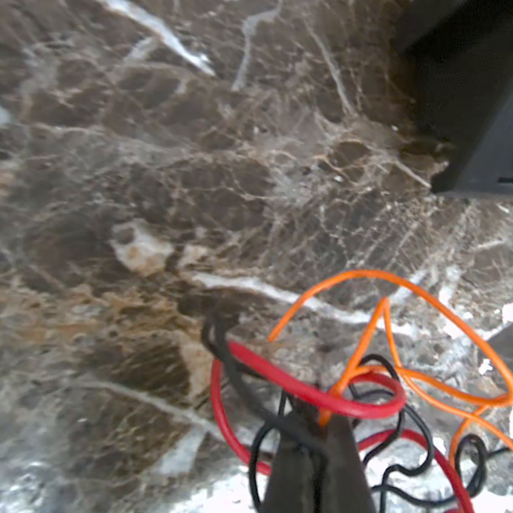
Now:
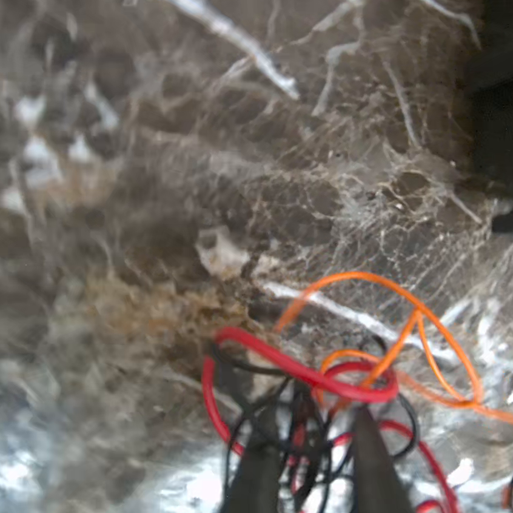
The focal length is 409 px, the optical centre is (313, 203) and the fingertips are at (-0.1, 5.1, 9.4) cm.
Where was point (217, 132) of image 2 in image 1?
[124, 119]
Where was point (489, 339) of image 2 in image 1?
[452, 309]
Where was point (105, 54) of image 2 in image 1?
out of view
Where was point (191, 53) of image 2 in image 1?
[87, 37]
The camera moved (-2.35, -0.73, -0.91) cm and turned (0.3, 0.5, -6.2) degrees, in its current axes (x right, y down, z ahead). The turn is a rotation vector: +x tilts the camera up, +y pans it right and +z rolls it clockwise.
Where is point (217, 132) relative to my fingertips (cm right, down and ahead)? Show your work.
In image 1: (124, 119)
Lens distortion: small
With the camera's turn undone = (124, 119) rotated by (-0.3, -0.5, 6.2) degrees = (130, 101)
Disparity in x = 130 - 217 = -87 px
Pixels from centre = 130 - 313 = -183 px
Depth = (focal length * move right - pixels from centre * move ahead) / disparity = (409 * (-2.35) - (-183) * (-0.91)) / (-87) = (-961.15 - 166.53) / (-87) = -1127.68 / (-87) = 13.0 cm
Right of the camera: about -3.1 cm
Down from the camera: about -2.1 cm
Offset = (right, down, depth) - fingertips = (-3.1, -2.1, 13.0) - (-0.1, 5.1, 9.4) = (-3.0, -7.2, 3.6) cm
Is that point where the fingertips would close? no
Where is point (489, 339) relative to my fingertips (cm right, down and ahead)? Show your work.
In image 1: (452, 309)
Lens distortion: small
With the camera's turn undone = (452, 309) rotated by (-0.3, -0.5, 6.2) degrees = (436, 325)
Disparity in x = 436 - 489 = -53 px
Pixels from centre = 436 - 313 = 123 px
Depth = (focal length * move right - pixels from centre * move ahead) / disparity = (409 * (-2.35) - 123 * (-0.91)) / (-53) = (-961.15 - (-111.93)) / (-53) = -849.22 / (-53) = 16.0 cm
Right of the camera: about 6.9 cm
Down from the camera: about 5.0 cm
Offset = (right, down, depth) - fingertips = (6.9, 5.0, 16.0) - (-0.1, 5.1, 9.4) = (7.0, -0.1, 6.6) cm
Is that point where the fingertips would close? no
